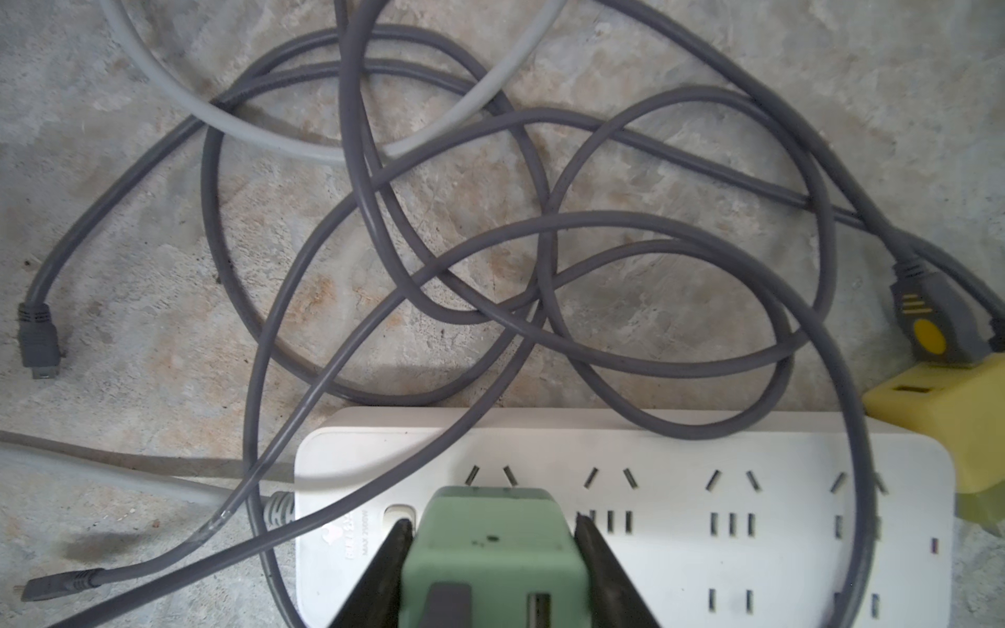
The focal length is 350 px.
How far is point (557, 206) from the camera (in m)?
0.14
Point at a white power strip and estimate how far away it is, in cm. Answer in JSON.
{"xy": [724, 519], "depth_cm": 12.4}
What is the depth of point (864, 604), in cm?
12.3
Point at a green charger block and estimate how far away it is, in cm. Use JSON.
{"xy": [493, 541], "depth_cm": 7.9}
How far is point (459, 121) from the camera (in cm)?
14.6
